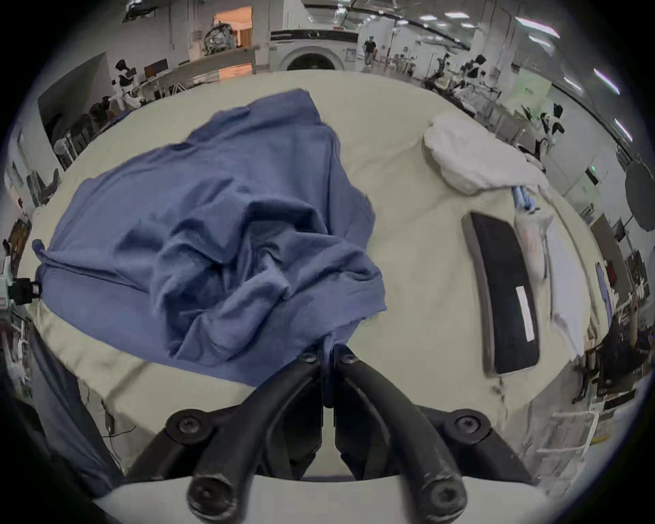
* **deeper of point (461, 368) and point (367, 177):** Point (367, 177)
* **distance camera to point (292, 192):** 16.3 cm
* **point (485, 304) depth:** 13.0 cm
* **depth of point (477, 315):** 12.9 cm
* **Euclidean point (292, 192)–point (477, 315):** 19.4 cm
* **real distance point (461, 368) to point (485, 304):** 6.0 cm
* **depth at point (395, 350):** 11.9 cm
